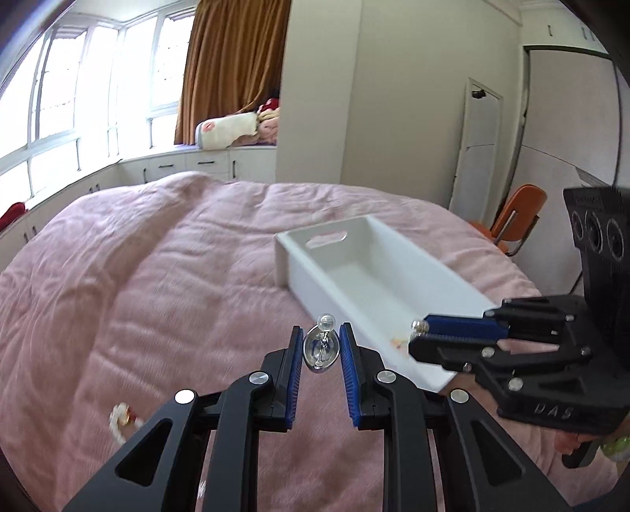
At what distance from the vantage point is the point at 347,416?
23.7 centimetres

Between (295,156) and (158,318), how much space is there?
121.7 cm

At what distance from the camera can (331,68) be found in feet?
3.14

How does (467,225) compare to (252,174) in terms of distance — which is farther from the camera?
(252,174)

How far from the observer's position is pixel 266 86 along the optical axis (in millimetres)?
1496

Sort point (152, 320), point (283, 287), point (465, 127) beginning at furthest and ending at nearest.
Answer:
point (465, 127) → point (283, 287) → point (152, 320)

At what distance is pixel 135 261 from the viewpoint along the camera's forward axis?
365mm

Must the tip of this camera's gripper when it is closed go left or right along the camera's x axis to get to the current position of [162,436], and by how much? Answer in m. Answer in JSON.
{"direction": "left", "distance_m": 0.047}

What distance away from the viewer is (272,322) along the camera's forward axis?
0.33 metres

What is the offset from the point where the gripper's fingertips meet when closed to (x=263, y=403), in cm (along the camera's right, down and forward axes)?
(-1.8, 0.9, -6.0)

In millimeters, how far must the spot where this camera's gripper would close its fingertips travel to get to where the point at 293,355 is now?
35

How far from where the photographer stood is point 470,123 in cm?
117.5

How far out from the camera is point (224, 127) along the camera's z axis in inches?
53.30

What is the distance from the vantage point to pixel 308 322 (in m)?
0.34

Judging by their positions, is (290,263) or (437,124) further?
(437,124)

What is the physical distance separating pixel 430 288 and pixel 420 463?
12.80 inches

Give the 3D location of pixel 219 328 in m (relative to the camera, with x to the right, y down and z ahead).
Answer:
(-0.131, 0.075, 0.302)

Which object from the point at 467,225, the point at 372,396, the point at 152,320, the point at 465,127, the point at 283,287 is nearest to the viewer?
the point at 372,396

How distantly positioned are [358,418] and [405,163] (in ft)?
5.20

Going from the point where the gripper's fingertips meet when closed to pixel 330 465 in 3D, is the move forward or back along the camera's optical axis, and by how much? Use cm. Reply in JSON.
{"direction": "forward", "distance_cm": 5.8}

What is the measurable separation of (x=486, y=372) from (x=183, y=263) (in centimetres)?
43.4

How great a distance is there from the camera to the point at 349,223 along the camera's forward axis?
0.41 m

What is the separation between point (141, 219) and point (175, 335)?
1.130ft

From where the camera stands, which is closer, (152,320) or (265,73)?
(152,320)

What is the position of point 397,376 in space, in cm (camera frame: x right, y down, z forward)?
(2.9, 3.7, 7.8)

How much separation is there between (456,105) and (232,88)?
1.78 metres

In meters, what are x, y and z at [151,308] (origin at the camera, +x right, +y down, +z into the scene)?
(-0.238, 0.052, 0.287)
